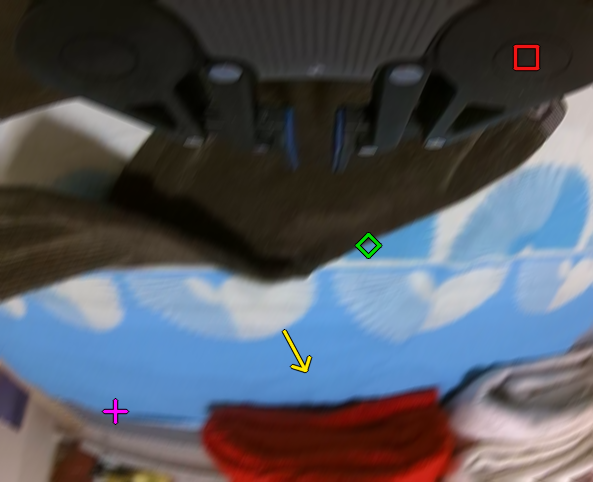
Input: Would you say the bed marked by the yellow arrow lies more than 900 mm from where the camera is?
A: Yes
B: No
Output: B
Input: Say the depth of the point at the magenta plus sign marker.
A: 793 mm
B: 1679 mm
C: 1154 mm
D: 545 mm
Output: A
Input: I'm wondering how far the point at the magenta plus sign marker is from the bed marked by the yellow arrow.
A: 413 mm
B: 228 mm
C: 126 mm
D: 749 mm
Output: D
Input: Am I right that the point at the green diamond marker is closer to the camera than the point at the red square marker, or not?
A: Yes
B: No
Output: B
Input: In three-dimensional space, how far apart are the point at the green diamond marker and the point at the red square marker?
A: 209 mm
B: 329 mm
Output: B
